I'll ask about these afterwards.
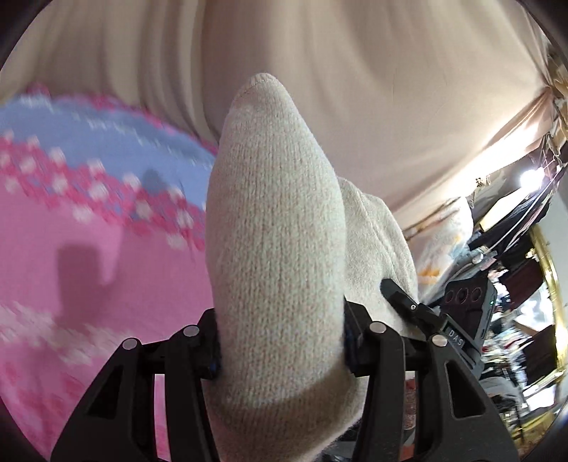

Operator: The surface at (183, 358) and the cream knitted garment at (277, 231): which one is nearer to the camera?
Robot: The surface at (183, 358)
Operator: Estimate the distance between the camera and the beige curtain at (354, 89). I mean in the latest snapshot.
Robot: 369 mm
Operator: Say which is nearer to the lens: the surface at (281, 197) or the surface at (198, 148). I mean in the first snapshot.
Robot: The surface at (281, 197)
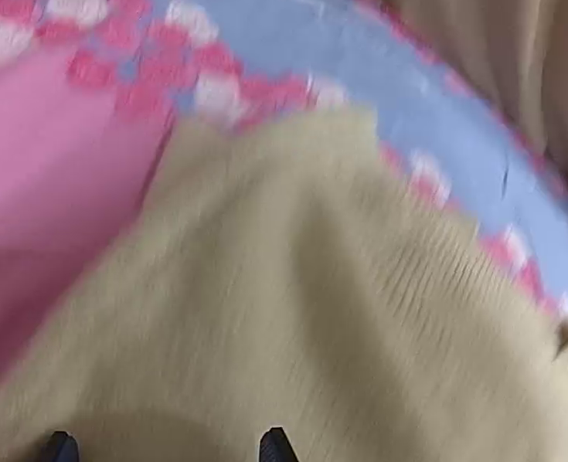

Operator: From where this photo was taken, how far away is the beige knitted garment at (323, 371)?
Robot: 172 mm
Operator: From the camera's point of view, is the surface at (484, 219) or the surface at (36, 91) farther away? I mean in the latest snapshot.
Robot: The surface at (484, 219)
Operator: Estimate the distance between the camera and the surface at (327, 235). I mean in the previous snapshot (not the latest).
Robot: 101 mm
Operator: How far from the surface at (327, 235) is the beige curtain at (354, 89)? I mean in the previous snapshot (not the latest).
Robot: 422 mm
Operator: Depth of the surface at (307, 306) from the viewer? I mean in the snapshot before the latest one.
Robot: 85 mm
